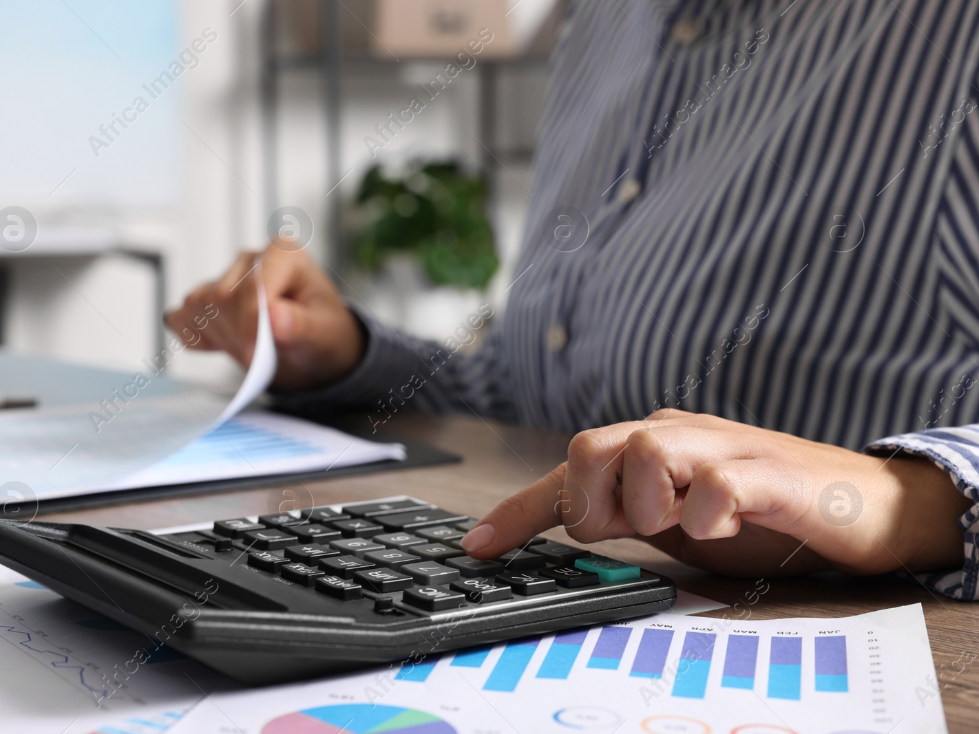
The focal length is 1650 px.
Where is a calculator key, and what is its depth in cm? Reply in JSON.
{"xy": [418, 519], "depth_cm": 49.6}
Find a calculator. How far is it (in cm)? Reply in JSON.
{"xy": [319, 585], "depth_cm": 41.6}
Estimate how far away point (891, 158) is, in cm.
66.9
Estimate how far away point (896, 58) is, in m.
0.680
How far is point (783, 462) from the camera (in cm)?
45.8
